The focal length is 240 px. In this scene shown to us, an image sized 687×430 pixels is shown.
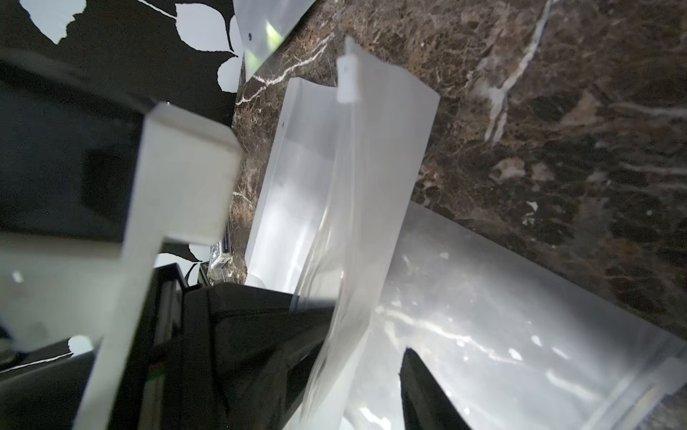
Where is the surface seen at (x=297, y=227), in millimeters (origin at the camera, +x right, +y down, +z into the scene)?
(-49, 7, 282)

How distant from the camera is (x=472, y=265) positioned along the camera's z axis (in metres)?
0.144

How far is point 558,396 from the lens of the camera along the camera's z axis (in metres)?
0.114

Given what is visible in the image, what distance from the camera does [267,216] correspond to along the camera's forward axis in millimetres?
337

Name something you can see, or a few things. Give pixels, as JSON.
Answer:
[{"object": "lifted bag", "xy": [338, 170]}]

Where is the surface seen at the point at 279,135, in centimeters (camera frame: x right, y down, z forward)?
(-8.1, -10.7, 32.4)

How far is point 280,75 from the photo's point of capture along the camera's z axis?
334mm

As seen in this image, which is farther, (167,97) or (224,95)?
(224,95)

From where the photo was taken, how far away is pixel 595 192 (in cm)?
10.9

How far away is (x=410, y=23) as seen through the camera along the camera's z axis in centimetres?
18.6

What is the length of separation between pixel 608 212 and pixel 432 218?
0.080m

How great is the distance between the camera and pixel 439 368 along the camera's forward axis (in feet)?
0.509

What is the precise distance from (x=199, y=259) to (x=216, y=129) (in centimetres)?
58.7

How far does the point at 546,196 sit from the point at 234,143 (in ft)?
0.473

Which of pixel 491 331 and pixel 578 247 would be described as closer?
pixel 578 247

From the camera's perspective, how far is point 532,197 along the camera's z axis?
0.410ft

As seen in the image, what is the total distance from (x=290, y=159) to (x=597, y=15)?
26.4cm

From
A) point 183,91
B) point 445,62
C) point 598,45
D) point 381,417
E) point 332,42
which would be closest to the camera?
point 598,45
